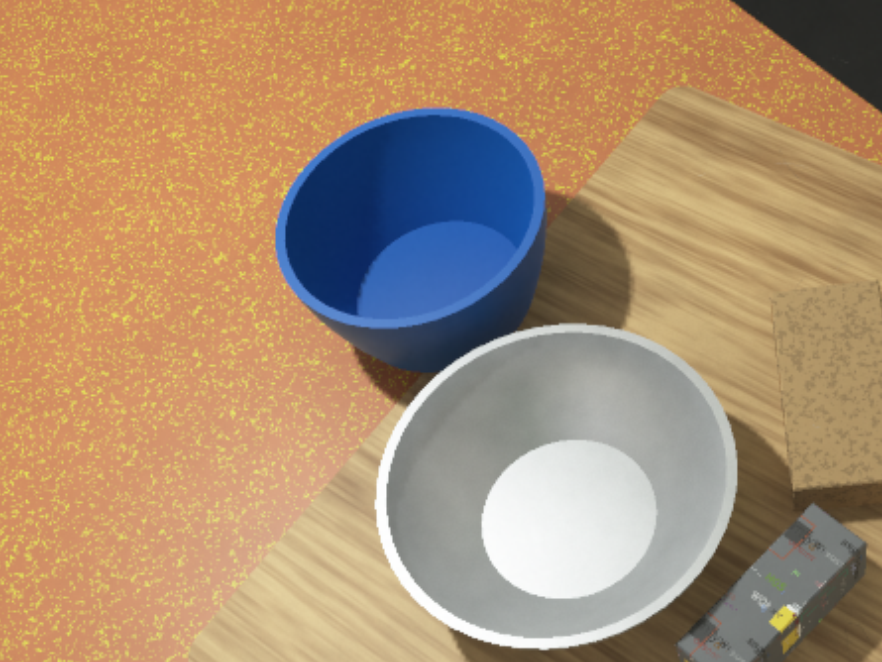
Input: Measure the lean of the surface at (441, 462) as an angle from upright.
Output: 44 deg
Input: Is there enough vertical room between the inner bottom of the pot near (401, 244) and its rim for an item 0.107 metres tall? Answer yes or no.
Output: no
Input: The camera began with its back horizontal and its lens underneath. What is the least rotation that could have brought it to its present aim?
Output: 38 deg
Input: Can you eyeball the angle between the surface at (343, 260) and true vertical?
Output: 19 deg
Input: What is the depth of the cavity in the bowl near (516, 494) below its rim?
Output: 0.039 metres
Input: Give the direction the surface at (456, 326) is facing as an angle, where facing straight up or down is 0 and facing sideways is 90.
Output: 81 deg
